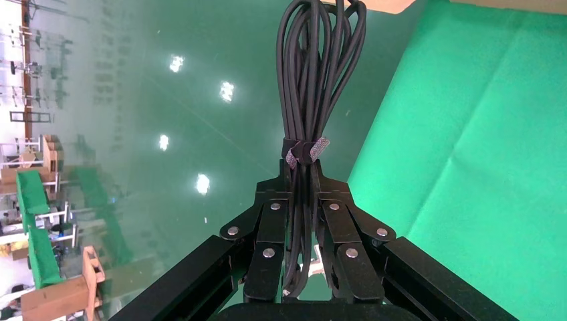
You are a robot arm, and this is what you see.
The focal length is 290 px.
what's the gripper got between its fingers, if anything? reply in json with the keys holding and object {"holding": true, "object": "bundled black cable"}
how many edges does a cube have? a cube has 12 edges.
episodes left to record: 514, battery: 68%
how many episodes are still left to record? there are 514 episodes left to record.
depth of the surface at (428,125)
Use metres. Round it. Tell me briefly. Depth: 0.38 m.
camera to the surface at (464,110) longer than camera to the surface at (220,182)? Answer yes or no. no
What's the camera depth reading for the strap at (306,151) in metres? Round it. Tell me briefly. Depth: 0.15 m.
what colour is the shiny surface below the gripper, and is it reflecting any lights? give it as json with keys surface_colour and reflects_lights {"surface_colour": "dark green", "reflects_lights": true}
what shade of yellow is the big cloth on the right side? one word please green
How far would I have to move to get from the surface at (543,17) to the strap at (306,151) in a straight line in metres? Round it. Tell me briefly. Roughly 0.33 m in a straight line.
